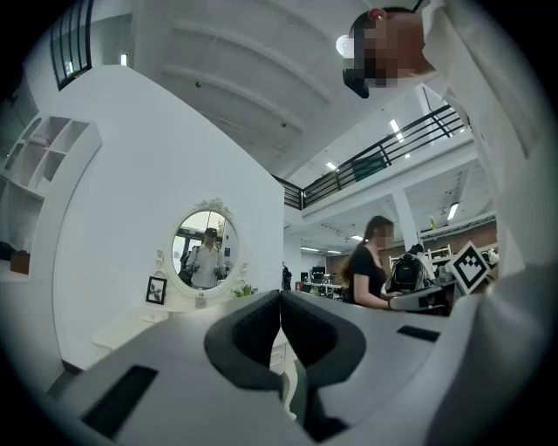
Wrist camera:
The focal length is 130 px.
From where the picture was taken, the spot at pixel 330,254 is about 6.1 m away.
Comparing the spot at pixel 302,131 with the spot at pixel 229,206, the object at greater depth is the spot at pixel 302,131.
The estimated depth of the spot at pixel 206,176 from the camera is 1.0 m.
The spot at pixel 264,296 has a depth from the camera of 0.1 m.
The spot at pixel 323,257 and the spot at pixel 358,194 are 4.2 m apart.
